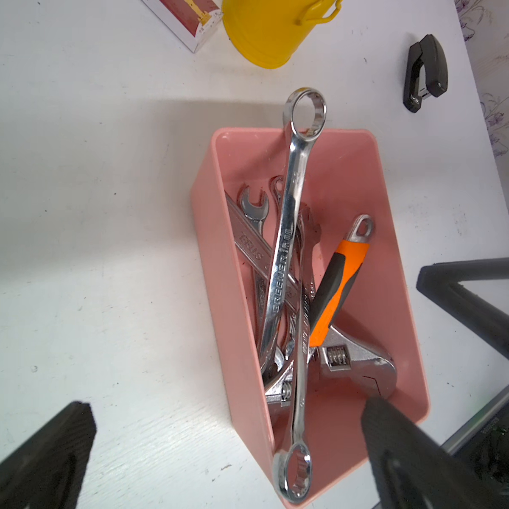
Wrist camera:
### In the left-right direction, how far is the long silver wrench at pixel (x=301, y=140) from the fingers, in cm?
right by 5.1 cm

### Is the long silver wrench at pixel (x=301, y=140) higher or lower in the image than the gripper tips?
higher

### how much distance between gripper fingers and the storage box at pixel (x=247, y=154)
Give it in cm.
approx. 18.4 cm

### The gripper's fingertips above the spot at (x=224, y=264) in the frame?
no

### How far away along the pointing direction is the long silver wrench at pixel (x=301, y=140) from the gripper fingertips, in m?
approx. 0.155 m

